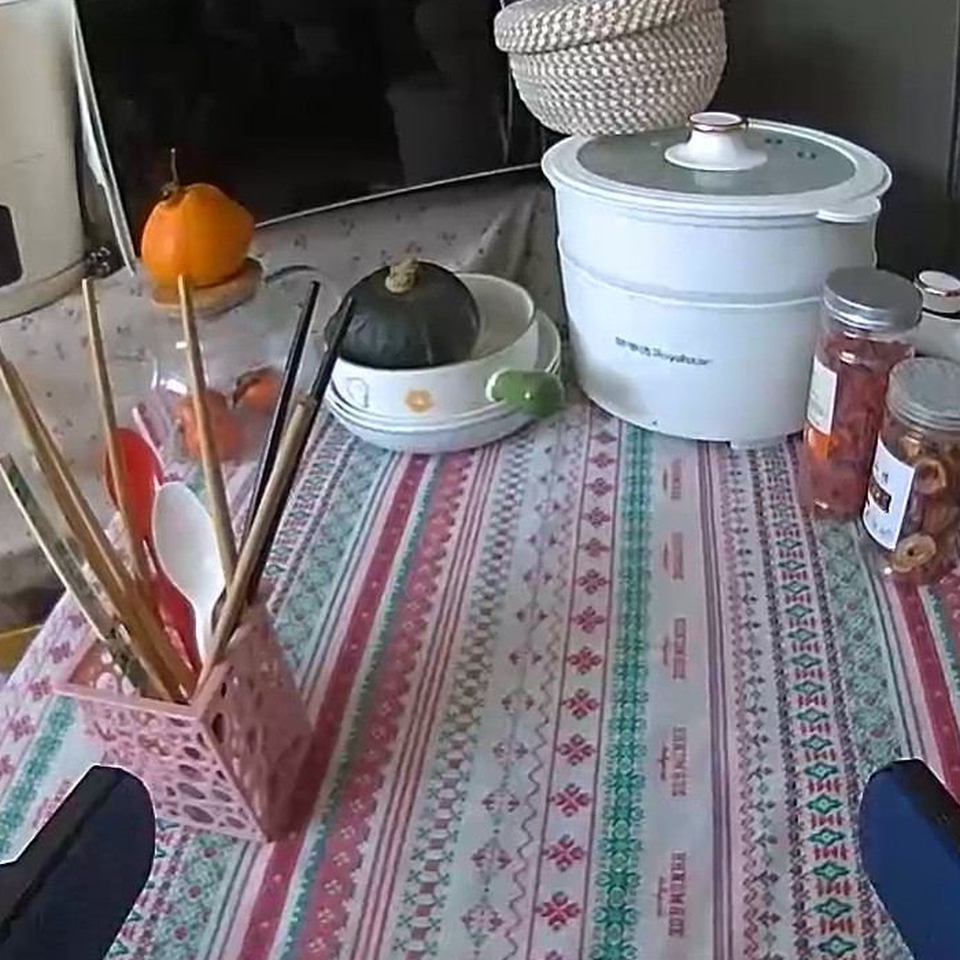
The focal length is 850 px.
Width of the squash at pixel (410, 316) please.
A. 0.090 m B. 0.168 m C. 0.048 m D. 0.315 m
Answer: A
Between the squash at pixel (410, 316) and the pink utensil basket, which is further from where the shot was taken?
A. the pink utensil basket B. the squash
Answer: B
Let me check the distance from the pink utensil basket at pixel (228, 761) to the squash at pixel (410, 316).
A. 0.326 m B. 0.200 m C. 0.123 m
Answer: A
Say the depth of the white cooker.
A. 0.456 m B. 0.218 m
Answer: A
